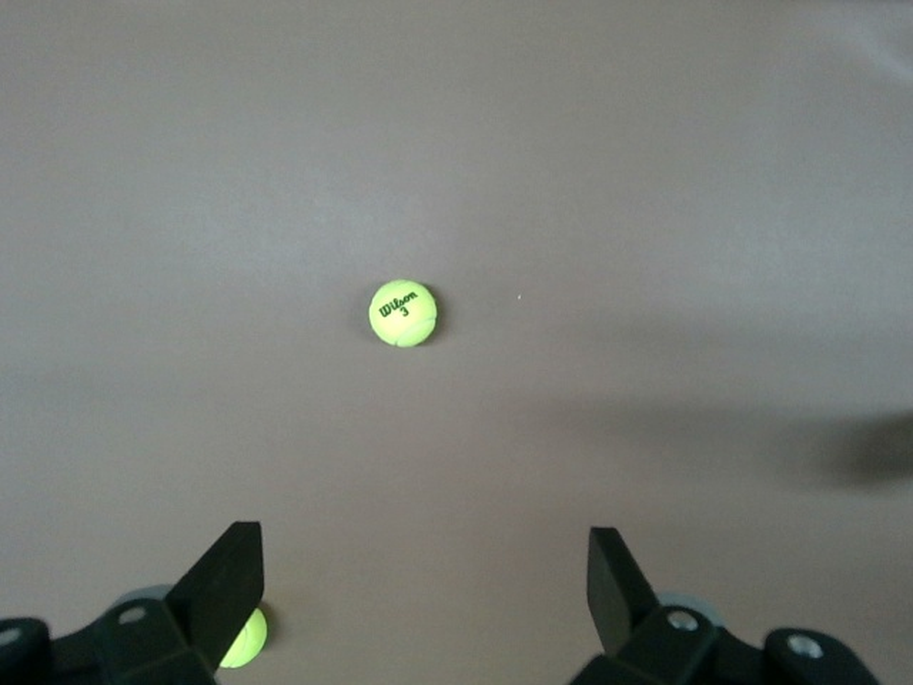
the ball at pixel (404,307)_width:
6.6 cm
the ball at pixel (404,307) camera range:
54.7 cm
